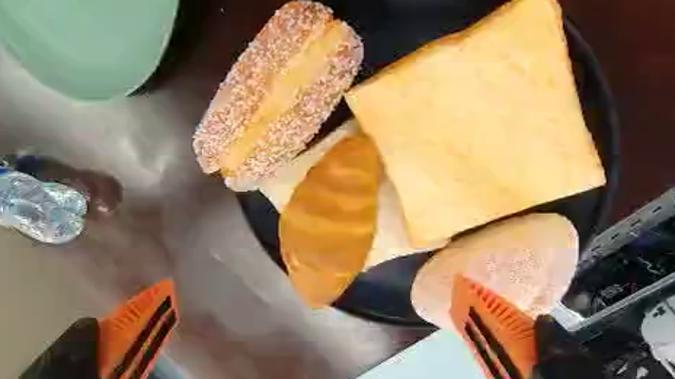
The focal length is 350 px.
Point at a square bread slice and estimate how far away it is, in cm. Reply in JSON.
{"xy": [476, 125], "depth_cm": 18.5}
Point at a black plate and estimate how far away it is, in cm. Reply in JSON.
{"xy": [402, 5], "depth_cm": 19.8}
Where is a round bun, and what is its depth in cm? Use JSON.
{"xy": [521, 256], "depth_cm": 19.2}
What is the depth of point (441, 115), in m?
0.19
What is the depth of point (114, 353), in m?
0.13
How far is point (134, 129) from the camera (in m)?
0.32
